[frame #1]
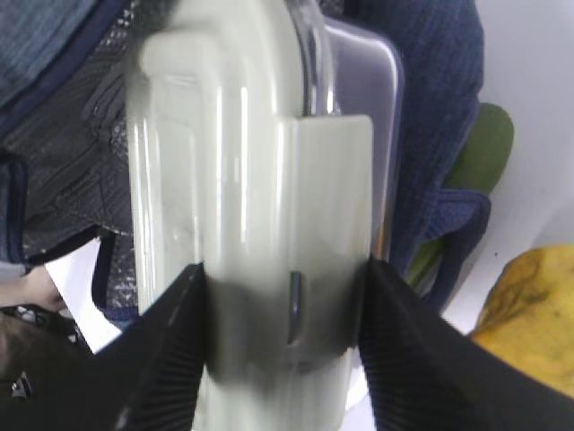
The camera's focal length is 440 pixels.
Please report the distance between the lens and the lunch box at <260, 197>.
9.0 centimetres.
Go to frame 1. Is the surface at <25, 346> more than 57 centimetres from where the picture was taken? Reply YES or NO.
YES.
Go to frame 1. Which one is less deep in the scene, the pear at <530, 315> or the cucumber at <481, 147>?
The pear.
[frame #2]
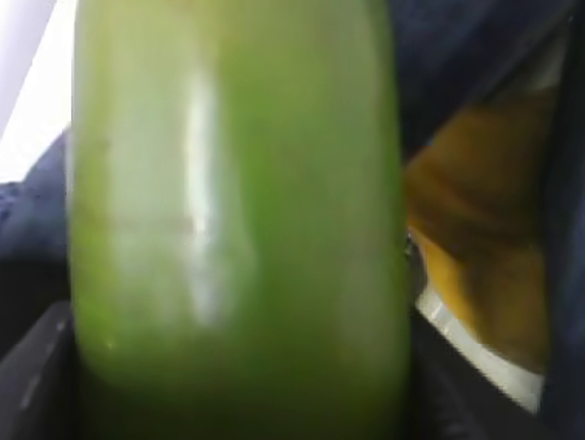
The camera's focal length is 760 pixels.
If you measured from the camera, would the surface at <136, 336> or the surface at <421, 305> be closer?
The surface at <136, 336>.
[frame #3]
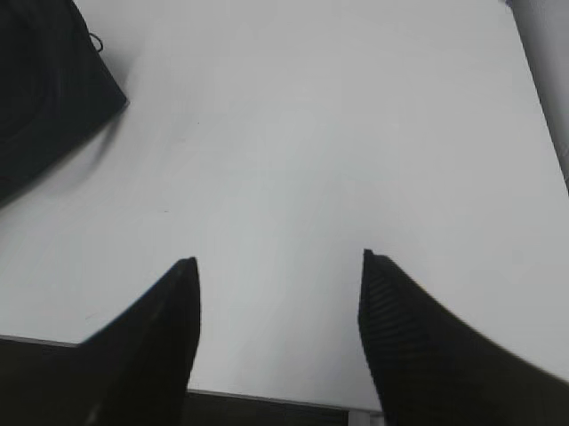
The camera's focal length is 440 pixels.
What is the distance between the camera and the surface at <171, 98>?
54.8 centimetres.
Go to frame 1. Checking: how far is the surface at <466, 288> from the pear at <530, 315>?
7.2 centimetres.
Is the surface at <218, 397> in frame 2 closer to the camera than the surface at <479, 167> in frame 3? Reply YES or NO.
YES.
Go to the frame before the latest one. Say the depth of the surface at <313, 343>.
8.5 centimetres.
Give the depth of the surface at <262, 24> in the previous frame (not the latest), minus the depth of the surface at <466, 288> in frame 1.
-15.3 centimetres.
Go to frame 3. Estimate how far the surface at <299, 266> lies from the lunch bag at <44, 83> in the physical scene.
29.3 centimetres.
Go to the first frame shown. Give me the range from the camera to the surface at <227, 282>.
9.7 centimetres.
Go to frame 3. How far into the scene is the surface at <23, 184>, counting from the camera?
44.1 centimetres.
